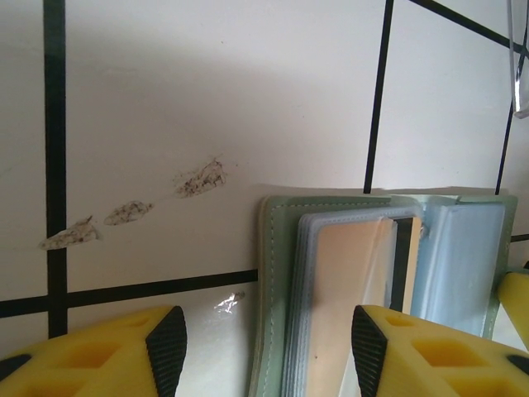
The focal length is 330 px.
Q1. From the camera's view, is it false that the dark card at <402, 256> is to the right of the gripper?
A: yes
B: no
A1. B

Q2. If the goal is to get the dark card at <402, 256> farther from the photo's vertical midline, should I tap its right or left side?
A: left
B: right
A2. A

